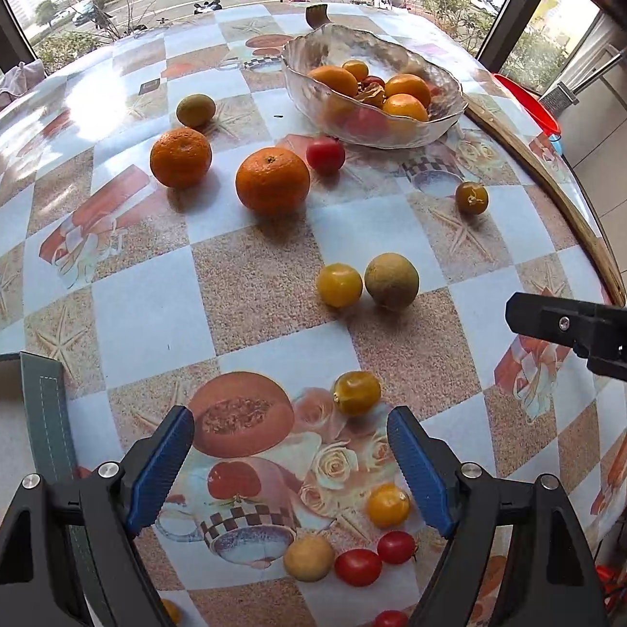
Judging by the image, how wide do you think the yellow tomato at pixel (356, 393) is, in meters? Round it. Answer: 0.02 m
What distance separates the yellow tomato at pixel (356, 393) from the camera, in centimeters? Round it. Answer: 12 cm
